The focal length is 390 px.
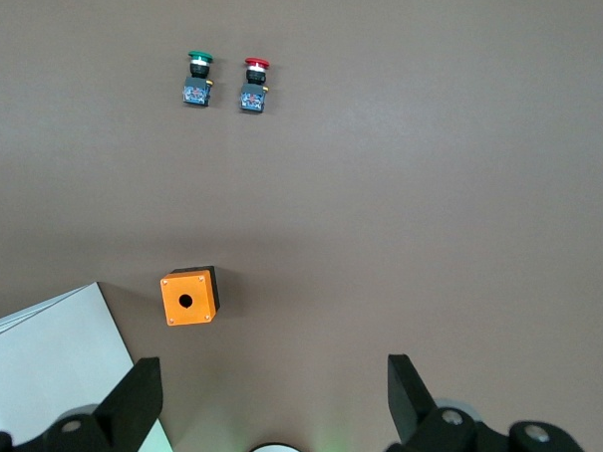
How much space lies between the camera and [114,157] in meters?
0.643

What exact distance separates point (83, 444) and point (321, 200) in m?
0.564

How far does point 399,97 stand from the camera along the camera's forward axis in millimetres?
615

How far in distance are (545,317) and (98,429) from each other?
2.434 ft

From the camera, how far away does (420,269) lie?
0.657 m

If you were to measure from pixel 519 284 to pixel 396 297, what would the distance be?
0.211m

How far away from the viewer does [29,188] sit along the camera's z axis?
654mm

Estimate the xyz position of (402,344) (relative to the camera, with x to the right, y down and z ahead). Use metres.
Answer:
(0.177, 0.209, 0.679)

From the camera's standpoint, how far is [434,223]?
2.113ft

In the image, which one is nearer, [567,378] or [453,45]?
[453,45]

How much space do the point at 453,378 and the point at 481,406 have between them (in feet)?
0.248

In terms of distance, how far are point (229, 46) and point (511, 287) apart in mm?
617

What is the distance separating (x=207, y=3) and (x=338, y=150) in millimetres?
311

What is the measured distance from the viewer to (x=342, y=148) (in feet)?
2.068

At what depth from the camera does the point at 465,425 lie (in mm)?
101

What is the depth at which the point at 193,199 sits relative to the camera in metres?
0.651

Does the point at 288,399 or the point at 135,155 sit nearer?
the point at 135,155

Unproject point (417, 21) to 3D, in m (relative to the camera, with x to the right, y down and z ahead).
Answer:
(0.181, -0.320, 0.596)

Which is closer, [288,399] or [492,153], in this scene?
[492,153]

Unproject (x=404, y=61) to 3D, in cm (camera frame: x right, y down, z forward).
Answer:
(16.3, -26.1, 60.6)

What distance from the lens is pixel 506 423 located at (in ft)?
2.283
